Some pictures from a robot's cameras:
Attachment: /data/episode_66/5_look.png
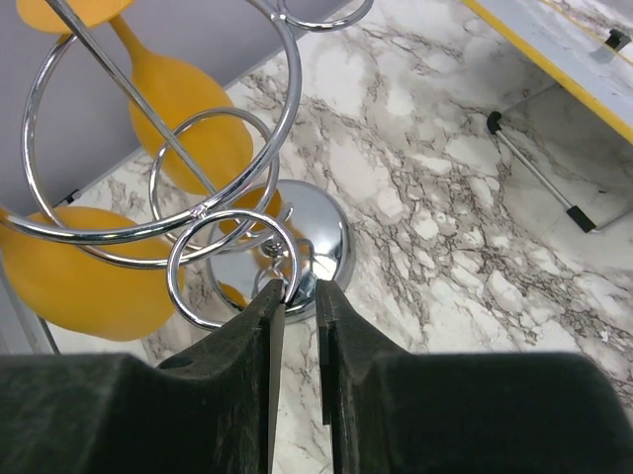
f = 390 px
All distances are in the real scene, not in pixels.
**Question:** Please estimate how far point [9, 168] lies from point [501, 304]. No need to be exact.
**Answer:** The segment joining point [9, 168] and point [501, 304] has a length of 53 cm.

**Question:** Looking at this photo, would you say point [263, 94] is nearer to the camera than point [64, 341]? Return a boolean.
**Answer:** false

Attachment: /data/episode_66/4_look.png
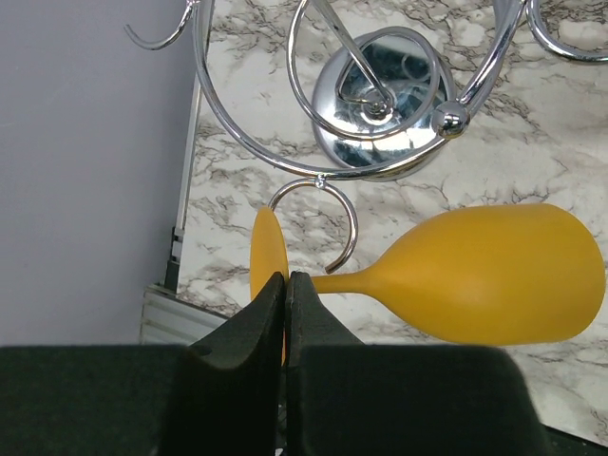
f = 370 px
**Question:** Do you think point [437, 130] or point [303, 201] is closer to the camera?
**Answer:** When point [437, 130] and point [303, 201] are compared by distance to the camera, the closer is point [437, 130].

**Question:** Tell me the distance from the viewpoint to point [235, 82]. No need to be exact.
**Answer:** The distance from the camera to point [235, 82] is 44 cm.

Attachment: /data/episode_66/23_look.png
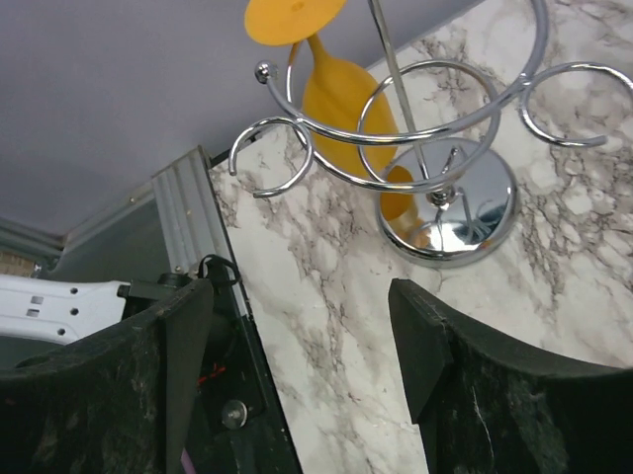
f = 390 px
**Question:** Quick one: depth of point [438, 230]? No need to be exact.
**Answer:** Point [438, 230] is at a depth of 40 cm.

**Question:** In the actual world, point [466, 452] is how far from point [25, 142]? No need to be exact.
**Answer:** The segment joining point [466, 452] and point [25, 142] has a length of 59 cm.

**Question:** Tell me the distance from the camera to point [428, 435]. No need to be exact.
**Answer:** The z-distance from the camera to point [428, 435] is 11 cm.

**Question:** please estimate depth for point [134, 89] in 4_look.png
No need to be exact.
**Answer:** The z-distance from the camera to point [134, 89] in 4_look.png is 41 cm.

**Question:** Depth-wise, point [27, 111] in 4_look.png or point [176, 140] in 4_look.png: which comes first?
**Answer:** Weighing point [27, 111] in 4_look.png against point [176, 140] in 4_look.png for camera distance, the nearer is point [27, 111] in 4_look.png.

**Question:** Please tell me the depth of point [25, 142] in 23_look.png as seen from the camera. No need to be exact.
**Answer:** The camera is separated from point [25, 142] in 23_look.png by 48 cm.

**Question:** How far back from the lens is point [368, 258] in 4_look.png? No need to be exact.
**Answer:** Relative to the camera, point [368, 258] in 4_look.png sits at a depth of 41 cm.

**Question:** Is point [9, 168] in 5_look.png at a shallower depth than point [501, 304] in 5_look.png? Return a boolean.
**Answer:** false

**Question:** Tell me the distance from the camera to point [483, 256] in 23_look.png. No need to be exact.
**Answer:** Point [483, 256] in 23_look.png is at a depth of 39 cm.

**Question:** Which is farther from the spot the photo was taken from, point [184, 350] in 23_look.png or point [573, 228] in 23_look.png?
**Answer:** Ranking point [184, 350] in 23_look.png and point [573, 228] in 23_look.png by depth, the farther comes out as point [573, 228] in 23_look.png.

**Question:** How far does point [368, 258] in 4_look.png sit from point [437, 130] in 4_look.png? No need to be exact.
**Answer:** The distance separating point [437, 130] in 4_look.png and point [368, 258] in 4_look.png is roughly 28 cm.

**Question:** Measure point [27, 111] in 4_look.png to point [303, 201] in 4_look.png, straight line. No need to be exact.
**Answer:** Straight-line distance, point [27, 111] in 4_look.png to point [303, 201] in 4_look.png: 27 cm.

